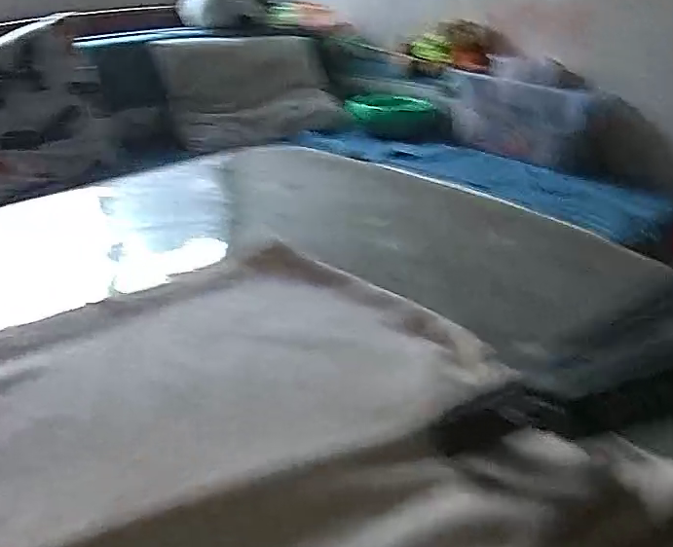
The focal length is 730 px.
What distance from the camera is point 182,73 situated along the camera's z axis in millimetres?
2256

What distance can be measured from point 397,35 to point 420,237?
7.613 feet

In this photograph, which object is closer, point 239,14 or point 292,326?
point 292,326

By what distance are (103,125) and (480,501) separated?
6.658ft

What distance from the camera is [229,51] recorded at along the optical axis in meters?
2.32

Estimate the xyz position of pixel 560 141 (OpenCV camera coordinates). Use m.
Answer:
(0.654, -0.405, 2.036)

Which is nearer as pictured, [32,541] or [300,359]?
[32,541]

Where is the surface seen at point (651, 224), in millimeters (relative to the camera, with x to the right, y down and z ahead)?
(783, -152, 1690)

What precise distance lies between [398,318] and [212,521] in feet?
0.62

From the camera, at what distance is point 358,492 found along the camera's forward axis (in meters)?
0.24

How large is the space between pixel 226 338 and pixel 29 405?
0.10m

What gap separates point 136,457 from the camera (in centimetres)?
26.7

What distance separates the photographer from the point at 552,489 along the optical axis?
0.25m

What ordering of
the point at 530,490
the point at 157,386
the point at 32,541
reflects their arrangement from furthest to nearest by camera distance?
the point at 157,386 > the point at 530,490 > the point at 32,541

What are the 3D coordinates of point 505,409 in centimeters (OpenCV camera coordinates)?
(5.6, 4.2, 22.9)

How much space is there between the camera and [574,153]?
6.732 feet

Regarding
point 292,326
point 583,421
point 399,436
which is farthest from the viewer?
point 292,326

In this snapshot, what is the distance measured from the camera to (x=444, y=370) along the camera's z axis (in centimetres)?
33.5

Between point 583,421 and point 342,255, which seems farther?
point 342,255

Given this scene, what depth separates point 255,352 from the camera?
0.35 meters

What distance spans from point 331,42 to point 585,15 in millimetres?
970

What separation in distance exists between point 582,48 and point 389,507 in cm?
222.4

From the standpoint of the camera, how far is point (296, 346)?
0.35 metres
